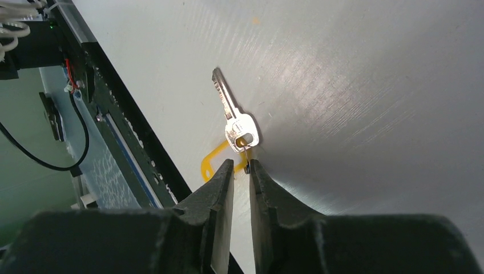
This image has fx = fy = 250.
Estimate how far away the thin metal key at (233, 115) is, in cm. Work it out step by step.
Actual span ≈ 5.1 cm
Edges: (213, 72), (248, 147)
Span in pixels = sqrt((248 - 213)^2 + (147 - 72)^2) = 83 px
Distance = focal length * actual span / span in pixels = 250 * 5.1 / 83 = 15.4 cm
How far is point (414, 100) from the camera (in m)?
0.082
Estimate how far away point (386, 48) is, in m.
0.083
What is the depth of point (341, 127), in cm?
10.4
